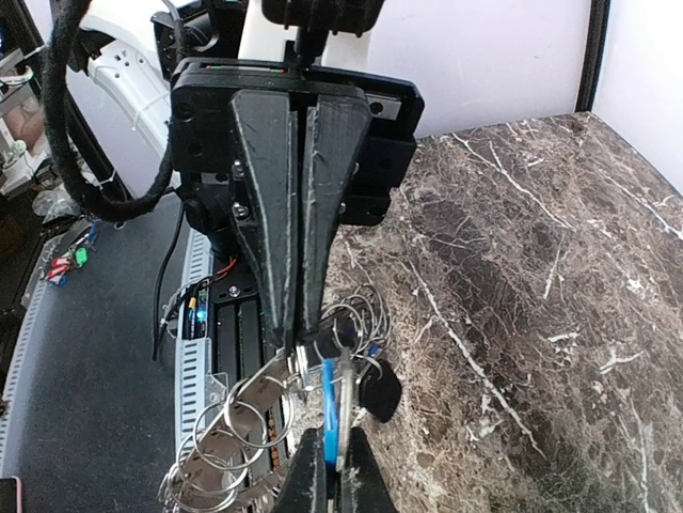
The depth at the surface at x=84, y=36 is 27.8 cm.
Looking through the camera, the surface at x=624, y=164 is about 49.7 cm away.
The z-distance from the camera to the surface at x=624, y=269 is 37.5 cm.
